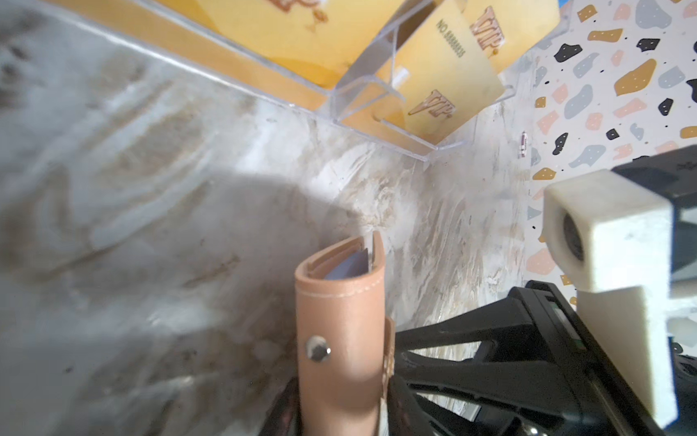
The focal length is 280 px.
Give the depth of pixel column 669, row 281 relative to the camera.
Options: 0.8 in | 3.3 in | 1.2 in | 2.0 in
3.3 in
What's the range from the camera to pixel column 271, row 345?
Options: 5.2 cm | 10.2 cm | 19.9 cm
10.2 cm
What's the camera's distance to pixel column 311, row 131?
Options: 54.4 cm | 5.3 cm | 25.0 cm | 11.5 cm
11.5 cm
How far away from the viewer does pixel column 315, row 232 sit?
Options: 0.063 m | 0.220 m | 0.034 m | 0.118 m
0.118 m
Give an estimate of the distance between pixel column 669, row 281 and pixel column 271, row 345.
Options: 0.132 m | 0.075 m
0.132 m
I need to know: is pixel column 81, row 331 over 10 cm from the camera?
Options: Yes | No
No
